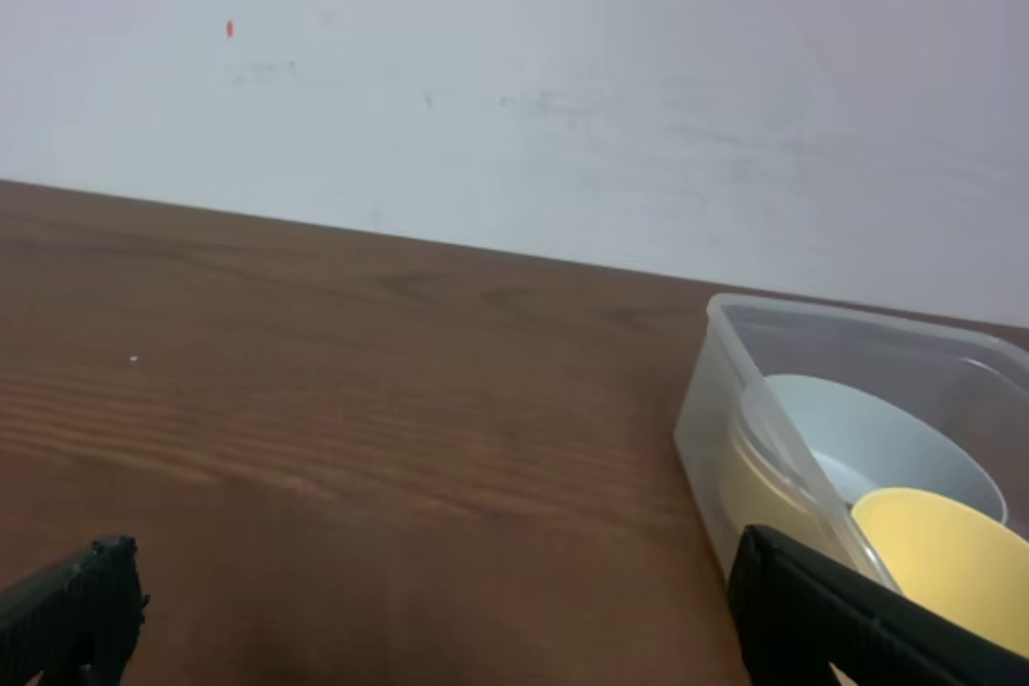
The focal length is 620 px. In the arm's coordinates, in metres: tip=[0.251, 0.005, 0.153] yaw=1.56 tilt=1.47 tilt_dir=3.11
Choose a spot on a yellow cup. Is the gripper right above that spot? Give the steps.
Yellow cup: at (955, 555)
Going straight down, the gripper lands: below the picture
Gap right in the picture ≈ 0.224 m
Gap up in the picture ≈ 0.095 m
Picture right, in the arm's axes = (cos(yaw), sin(yaw)) = (cos(1.56), sin(1.56)) = (0.011, 1.000)
Picture up, in the arm's axes = (-sin(yaw), cos(yaw)) = (-1.000, 0.011)
Move = gap right × picture right + gap up × picture up = 0.224 × (0.011, 1.000) + 0.095 × (-1.000, 0.011) = (-0.093, 0.225) m
New position = tip + move = (0.251, 0.005) + (-0.093, 0.225) = (0.158, 0.230) m
Distance to move = √((-0.093)² + 0.225²) = 0.243 m
Lined up (within 0.02 m)? 0.243 ≥ 0.02, so no
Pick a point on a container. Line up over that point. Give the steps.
Container: at (946, 372)
Going straight down, the gripper lands: below the picture
Gap right in the picture ≈ 0.337 m
Gap up in the picture ≈ 0.246 m
Picture right, in the arm's axes = (cos(yaw), sin(yaw)) = (cos(1.56), sin(1.56)) = (0.011, 1.000)
Picture up, in the arm's axes = (-sin(yaw), cos(yaw)) = (-1.000, 0.011)
Move = gap right × picture right + gap up × picture up = 0.337 × (0.011, 1.000) + 0.246 × (-1.000, 0.011) = (-0.242, 0.340) m
New position = tip + move = (0.251, 0.005) + (-0.242, 0.340) = (0.009, 0.345) m
Distance to move = √((-0.242)² + 0.340²) = 0.417 m
Lined up to begin with (within 0.02 m)? 0.417 ≥ 0.02, so no
